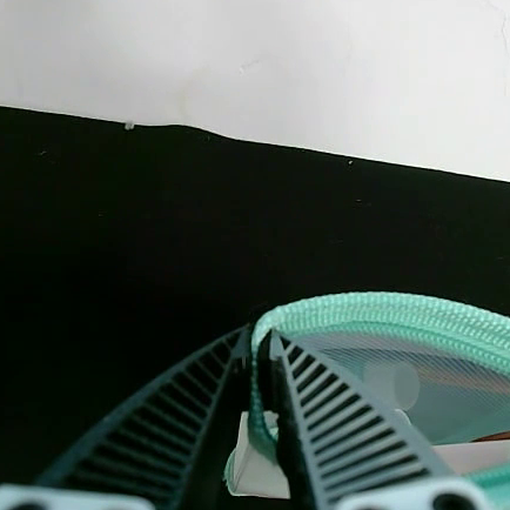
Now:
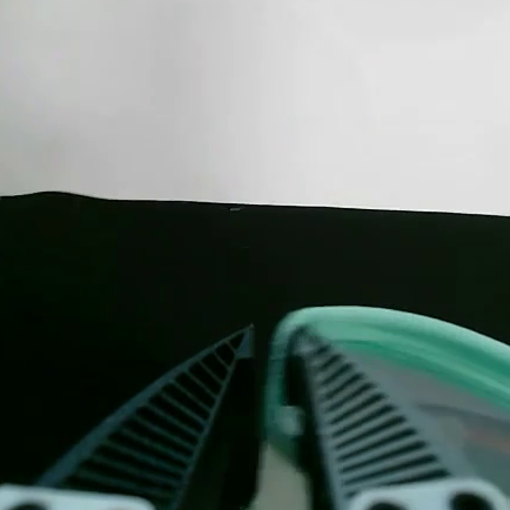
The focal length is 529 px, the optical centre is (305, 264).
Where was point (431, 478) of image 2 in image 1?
on the gripper
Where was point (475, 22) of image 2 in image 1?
out of view
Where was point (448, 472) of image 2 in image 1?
on the gripper
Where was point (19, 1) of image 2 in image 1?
out of view
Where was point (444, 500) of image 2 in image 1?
on the gripper
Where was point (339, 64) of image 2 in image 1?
out of view
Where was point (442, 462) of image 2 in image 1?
on the gripper
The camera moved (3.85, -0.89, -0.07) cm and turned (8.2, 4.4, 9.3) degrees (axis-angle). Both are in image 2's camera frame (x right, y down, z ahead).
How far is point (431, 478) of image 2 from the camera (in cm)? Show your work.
Same point in image 1: it moves with the camera, so can't triangulate
Depth by eye ≈ 8.4 cm
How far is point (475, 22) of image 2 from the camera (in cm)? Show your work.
Same point in image 1: out of view, so can't triangulate
Depth by eye ≈ 34.7 cm
